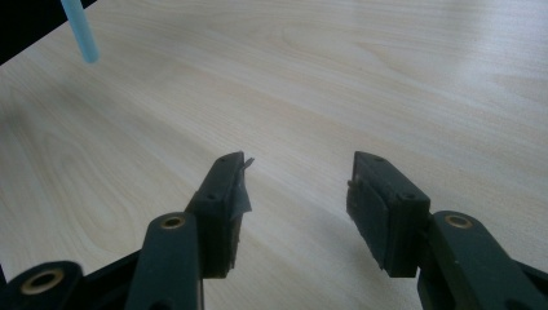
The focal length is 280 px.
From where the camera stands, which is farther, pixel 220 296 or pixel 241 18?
pixel 241 18

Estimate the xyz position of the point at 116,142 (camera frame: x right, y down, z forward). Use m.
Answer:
(-0.122, -0.009, 0.217)

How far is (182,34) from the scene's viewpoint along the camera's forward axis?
29.1 cm

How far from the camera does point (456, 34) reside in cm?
18.2

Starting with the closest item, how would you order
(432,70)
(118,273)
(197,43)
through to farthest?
(118,273), (432,70), (197,43)

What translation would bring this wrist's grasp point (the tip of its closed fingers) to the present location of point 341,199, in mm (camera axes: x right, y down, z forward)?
(25, 16, 28)

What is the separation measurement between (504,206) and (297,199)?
0.090 metres

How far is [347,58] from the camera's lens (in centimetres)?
19.8

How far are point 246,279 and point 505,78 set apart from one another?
6.86 inches

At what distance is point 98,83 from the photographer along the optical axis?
281 millimetres

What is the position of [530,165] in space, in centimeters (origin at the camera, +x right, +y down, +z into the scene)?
(11.5, 0.5, 12.4)

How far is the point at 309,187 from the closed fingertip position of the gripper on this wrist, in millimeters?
40

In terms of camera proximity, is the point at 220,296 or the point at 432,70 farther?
the point at 432,70

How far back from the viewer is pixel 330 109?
0.579 ft

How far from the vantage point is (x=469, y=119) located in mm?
145

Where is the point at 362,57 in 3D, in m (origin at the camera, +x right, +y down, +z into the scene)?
(0.062, -0.068, 0.195)

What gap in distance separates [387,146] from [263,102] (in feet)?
0.290

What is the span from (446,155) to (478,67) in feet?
0.216

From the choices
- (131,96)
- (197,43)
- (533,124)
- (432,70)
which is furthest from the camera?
(197,43)

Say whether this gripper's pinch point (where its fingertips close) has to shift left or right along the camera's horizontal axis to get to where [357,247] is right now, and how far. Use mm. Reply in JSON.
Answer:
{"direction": "right", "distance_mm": 29}

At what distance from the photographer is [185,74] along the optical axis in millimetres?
246

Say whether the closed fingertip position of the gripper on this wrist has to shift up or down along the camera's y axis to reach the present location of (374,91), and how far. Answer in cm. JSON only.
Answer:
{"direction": "up", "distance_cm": 4.6}

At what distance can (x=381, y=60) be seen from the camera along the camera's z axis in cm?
18.8

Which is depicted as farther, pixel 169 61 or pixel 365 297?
pixel 169 61

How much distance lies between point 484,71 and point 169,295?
0.192 meters

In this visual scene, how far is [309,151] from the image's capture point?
0.162 m

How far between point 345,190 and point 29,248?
20.2 centimetres
